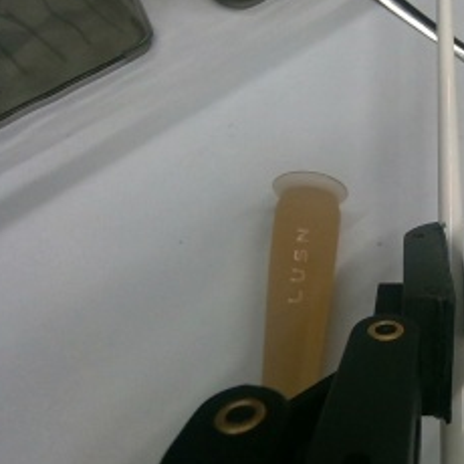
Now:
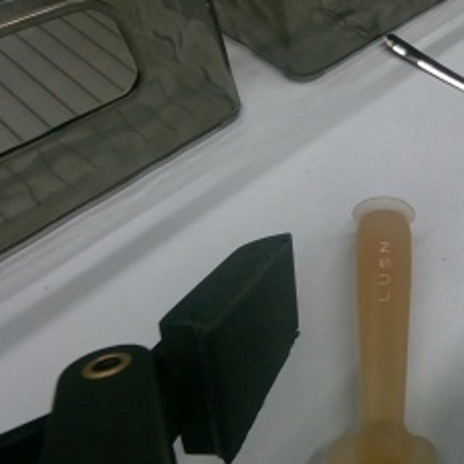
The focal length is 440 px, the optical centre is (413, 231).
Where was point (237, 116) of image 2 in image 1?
[147, 46]
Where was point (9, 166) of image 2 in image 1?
out of view
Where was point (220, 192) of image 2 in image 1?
[118, 145]
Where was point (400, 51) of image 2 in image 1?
out of view
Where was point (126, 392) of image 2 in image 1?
on the gripper
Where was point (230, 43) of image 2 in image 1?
out of view
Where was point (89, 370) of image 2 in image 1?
on the gripper
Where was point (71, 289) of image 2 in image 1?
out of view
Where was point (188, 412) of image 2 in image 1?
on the gripper
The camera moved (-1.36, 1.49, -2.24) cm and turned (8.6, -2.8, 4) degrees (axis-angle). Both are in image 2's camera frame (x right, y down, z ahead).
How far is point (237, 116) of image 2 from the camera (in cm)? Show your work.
In image 1: (147, 46)
Lens distortion: small
With the camera's turn undone = (147, 46) rotated by (-8.6, 2.8, -4) degrees = (178, 140)
Disparity in x = 178 - 237 = -59 px
Pixels from centre = 178 - 413 = -235 px
Depth = (focal length * move right - pixels from centre * move ahead) / disparity = (440 * (-1.36) - (-235) * (-2.24)) / (-59) = (-598.4 - 526.4) / (-59) = -1124.8 / (-59) = 19.1 cm
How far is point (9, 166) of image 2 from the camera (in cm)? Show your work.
In image 1: out of view, so can't triangulate
Depth by eye: about 12.7 cm
